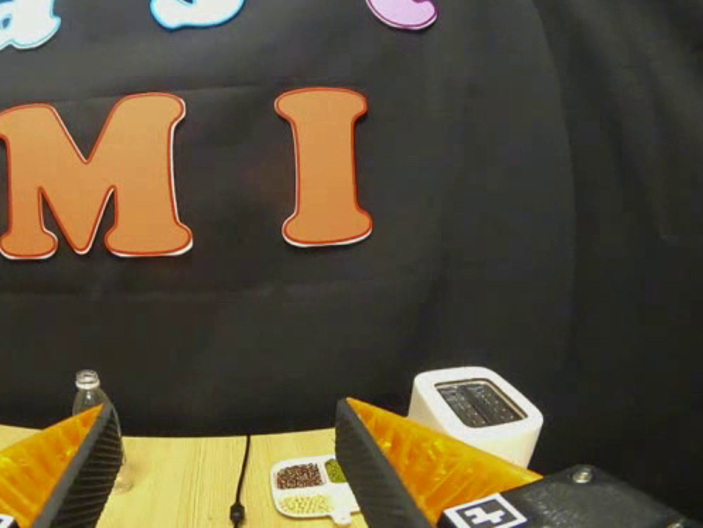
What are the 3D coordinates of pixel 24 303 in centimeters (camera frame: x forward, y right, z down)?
(67.0, -58.6, 10.2)

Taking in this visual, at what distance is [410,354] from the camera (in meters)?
0.873

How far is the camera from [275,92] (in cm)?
74.7

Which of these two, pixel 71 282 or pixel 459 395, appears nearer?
pixel 459 395

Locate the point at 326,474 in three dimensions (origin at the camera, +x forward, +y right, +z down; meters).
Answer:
(0.605, -0.014, 0.353)

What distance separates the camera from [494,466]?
4.11 inches

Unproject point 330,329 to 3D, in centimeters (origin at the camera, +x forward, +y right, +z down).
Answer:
(82.3, -3.5, 13.5)

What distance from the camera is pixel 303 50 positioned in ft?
2.466

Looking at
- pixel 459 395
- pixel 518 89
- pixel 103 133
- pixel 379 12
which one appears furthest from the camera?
pixel 518 89

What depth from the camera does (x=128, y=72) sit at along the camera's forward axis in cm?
66.9

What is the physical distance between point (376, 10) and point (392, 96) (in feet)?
0.707

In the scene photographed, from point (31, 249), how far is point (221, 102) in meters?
0.463

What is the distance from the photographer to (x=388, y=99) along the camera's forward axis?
80.6cm

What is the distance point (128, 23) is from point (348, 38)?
43.0 cm

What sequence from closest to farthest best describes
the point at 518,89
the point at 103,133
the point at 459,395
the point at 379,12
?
the point at 459,395 < the point at 103,133 < the point at 379,12 < the point at 518,89

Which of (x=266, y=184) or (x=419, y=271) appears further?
(x=419, y=271)

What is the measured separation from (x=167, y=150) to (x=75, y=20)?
37.3cm

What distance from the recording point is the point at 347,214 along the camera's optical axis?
80.3 cm

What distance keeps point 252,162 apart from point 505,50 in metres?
0.643

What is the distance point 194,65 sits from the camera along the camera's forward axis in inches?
27.62

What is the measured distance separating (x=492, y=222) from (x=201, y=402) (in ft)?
2.242

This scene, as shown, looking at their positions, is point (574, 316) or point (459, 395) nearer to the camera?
point (459, 395)

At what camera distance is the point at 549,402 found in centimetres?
97.4
